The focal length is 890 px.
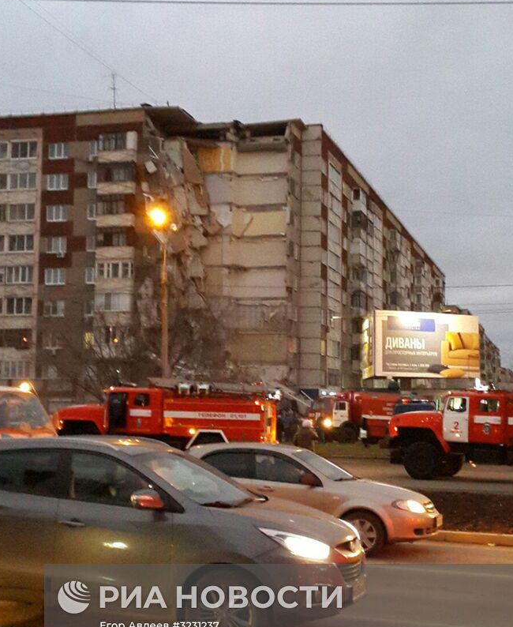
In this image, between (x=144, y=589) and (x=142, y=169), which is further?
(x=142, y=169)

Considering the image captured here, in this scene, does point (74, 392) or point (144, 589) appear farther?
point (74, 392)

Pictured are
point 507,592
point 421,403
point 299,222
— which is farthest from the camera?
point 299,222

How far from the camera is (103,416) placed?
26.0 m

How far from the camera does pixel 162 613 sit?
6500mm

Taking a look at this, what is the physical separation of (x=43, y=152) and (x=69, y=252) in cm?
815

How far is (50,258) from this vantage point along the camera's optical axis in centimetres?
6860

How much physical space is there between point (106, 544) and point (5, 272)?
215ft

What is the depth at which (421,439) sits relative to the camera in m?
25.9

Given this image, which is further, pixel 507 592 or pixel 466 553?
pixel 466 553

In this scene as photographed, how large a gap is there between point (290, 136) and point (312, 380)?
1970cm

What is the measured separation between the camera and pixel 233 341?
218 feet

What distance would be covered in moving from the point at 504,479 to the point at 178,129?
51732 millimetres

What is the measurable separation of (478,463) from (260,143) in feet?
164

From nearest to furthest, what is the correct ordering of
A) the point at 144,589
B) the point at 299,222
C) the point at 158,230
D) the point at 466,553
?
the point at 144,589 → the point at 466,553 → the point at 158,230 → the point at 299,222

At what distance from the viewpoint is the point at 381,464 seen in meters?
31.3

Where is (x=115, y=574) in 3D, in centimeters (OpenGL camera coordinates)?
(-105, -195, -663)

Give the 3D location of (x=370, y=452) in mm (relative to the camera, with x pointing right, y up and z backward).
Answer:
(4806, -5839, -37714)

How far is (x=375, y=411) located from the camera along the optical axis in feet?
141

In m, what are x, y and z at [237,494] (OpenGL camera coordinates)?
(-0.15, -1.51, -7.41)

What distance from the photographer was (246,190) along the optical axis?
2841 inches

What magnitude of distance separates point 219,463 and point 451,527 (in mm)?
4497

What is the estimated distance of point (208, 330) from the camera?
5160 centimetres
